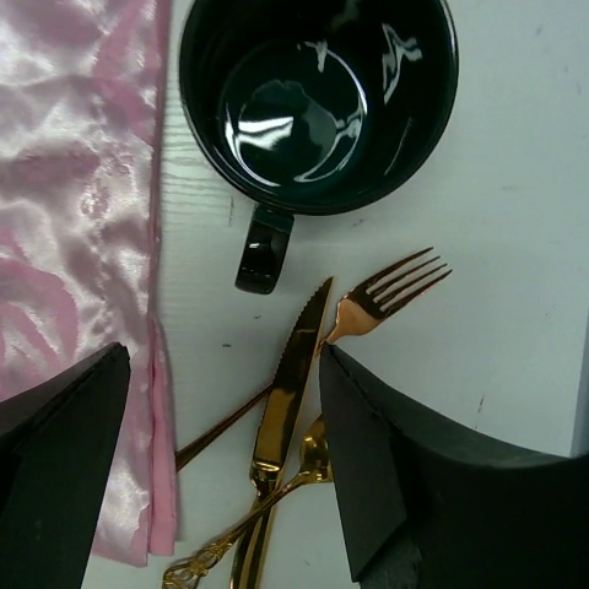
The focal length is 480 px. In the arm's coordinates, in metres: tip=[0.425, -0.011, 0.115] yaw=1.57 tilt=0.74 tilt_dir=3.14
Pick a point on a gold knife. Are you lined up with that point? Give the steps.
Gold knife: at (286, 417)
Where the gripper would land, going straight down: (232, 305)
Offset right in the image ≈ 0.029 m
Offset up in the image ≈ -0.060 m
Image right, in the arm's axes = (cos(yaw), sin(yaw)) = (cos(1.57), sin(1.57)) = (0.001, 1.000)
Image up, in the arm's axes = (-sin(yaw), cos(yaw)) = (-1.000, 0.001)
Move = offset right × image right + offset up × image up = 0.029 × (0.001, 1.000) + (-0.060) × (-1.000, 0.001) = (0.060, 0.029) m
Goal = tip + move = (0.425, -0.011) + (0.060, 0.029) = (0.485, 0.018) m
Distance to move = √(0.060² + 0.029²) = 0.067 m
Lined up (within 0.02 m)? 0.067 ≥ 0.02, so no
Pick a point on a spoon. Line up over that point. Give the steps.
Spoon: at (304, 473)
Where the gripper would land, going straight down: (232, 305)
Offset right in the image ≈ 0.040 m
Offset up in the image ≈ -0.094 m
Image right, in the arm's axes = (cos(yaw), sin(yaw)) = (cos(1.57), sin(1.57)) = (0.001, 1.000)
Image up, in the arm's axes = (-sin(yaw), cos(yaw)) = (-1.000, 0.001)
Move = offset right × image right + offset up × image up = 0.040 × (0.001, 1.000) + (-0.094) × (-1.000, 0.001) = (0.094, 0.040) m
Goal = tip + move = (0.425, -0.011) + (0.094, 0.040) = (0.519, 0.029) m
Distance to move = √(0.094² + 0.040²) = 0.102 m
Lined up to begin with (within 0.02 m)? 0.102 ≥ 0.02, so no
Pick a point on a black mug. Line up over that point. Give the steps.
Black mug: at (317, 98)
Where the gripper would land, going straight down: (232, 305)
Offset right in the image ≈ 0.041 m
Offset up in the image ≈ 0.101 m
Image right, in the arm's axes = (cos(yaw), sin(yaw)) = (cos(1.57), sin(1.57)) = (0.001, 1.000)
Image up, in the arm's axes = (-sin(yaw), cos(yaw)) = (-1.000, 0.001)
Move = offset right × image right + offset up × image up = 0.041 × (0.001, 1.000) + 0.101 × (-1.000, 0.001) = (-0.101, 0.041) m
Goal = tip + move = (0.425, -0.011) + (-0.101, 0.041) = (0.324, 0.030) m
Distance to move = √((-0.101)² + 0.041²) = 0.109 m
Lined up to begin with (within 0.02 m)? 0.109 ≥ 0.02, so no
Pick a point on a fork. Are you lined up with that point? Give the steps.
Fork: at (378, 301)
Where the gripper would land, going straight down: (232, 305)
Offset right in the image ≈ 0.076 m
Offset up in the image ≈ 0.002 m
Image right, in the arm's axes = (cos(yaw), sin(yaw)) = (cos(1.57), sin(1.57)) = (0.001, 1.000)
Image up, in the arm's axes = (-sin(yaw), cos(yaw)) = (-1.000, 0.001)
Move = offset right × image right + offset up × image up = 0.076 × (0.001, 1.000) + 0.002 × (-1.000, 0.001) = (-0.002, 0.076) m
Goal = tip + move = (0.425, -0.011) + (-0.002, 0.076) = (0.423, 0.065) m
Distance to move = √((-0.002)² + 0.076²) = 0.076 m
Lined up (within 0.02 m)? 0.076 ≥ 0.02, so no
